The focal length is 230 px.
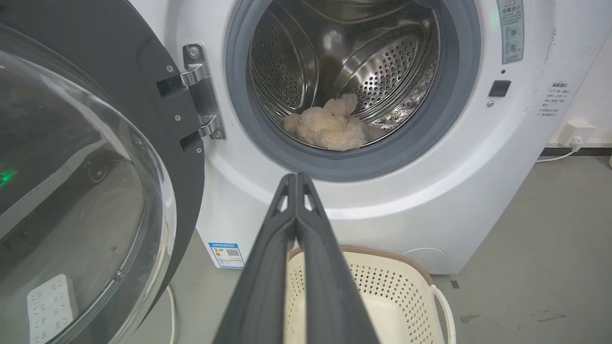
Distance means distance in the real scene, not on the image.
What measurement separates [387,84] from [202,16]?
0.435 m

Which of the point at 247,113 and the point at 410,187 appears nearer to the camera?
the point at 247,113

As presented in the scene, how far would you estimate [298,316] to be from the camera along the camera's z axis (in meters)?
0.523

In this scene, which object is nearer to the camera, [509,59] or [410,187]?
[509,59]

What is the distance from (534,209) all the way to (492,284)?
1.247ft

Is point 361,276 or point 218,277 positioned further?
point 218,277

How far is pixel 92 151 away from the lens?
0.746 feet

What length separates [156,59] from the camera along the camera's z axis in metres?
0.262

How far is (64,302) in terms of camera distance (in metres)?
0.257

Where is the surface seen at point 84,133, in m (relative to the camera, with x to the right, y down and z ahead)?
(-0.207, -0.046, 0.210)

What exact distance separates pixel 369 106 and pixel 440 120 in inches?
9.61

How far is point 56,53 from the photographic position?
18.9 cm

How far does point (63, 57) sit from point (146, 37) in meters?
0.081

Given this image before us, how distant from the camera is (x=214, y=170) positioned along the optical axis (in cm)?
42.8

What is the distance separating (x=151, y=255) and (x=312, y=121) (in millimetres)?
383

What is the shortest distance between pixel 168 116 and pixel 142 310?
0.228 meters

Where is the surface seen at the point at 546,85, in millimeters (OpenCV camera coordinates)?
(320, -130, 295)

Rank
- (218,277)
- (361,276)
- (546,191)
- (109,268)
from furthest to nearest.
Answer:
(546,191)
(218,277)
(361,276)
(109,268)

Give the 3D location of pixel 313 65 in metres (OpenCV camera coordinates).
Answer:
(0.019, -0.287, 0.570)

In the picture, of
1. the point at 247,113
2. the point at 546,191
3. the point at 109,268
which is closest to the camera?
the point at 109,268

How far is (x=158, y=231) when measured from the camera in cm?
25.3

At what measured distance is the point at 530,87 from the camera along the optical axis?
1.001 ft

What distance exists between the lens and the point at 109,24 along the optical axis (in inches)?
8.40
